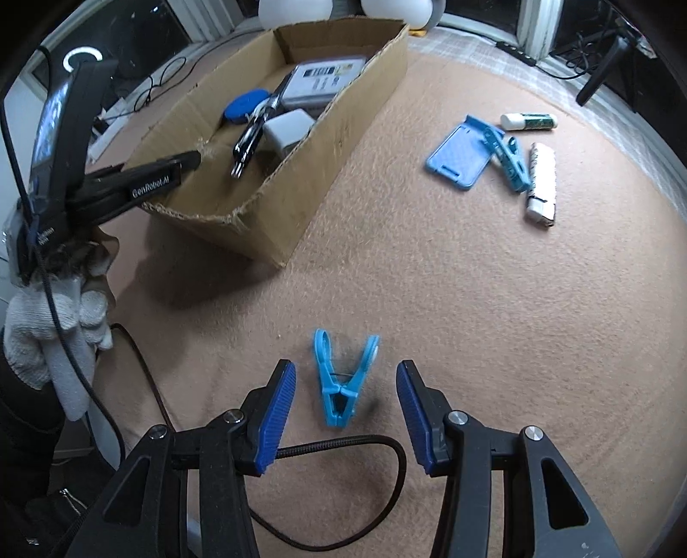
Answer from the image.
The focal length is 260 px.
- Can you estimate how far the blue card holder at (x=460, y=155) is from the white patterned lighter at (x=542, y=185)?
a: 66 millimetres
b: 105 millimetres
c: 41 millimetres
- a: 66 millimetres
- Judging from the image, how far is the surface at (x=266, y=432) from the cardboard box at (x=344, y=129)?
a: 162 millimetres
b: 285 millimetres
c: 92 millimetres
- a: 162 millimetres
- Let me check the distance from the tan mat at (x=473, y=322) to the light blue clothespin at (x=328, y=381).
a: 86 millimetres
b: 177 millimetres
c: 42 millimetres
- a: 86 millimetres
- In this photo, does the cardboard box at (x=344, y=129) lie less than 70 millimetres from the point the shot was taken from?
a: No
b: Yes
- a: No
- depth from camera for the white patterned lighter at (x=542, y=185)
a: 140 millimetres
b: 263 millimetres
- a: 140 millimetres
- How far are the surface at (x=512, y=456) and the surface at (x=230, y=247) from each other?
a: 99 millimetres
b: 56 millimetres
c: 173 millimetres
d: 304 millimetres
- c: 173 millimetres
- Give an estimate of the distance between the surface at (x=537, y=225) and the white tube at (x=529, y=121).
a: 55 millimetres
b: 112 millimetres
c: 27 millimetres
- b: 112 millimetres
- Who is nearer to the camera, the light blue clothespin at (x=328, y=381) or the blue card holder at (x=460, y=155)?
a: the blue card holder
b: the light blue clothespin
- b: the light blue clothespin
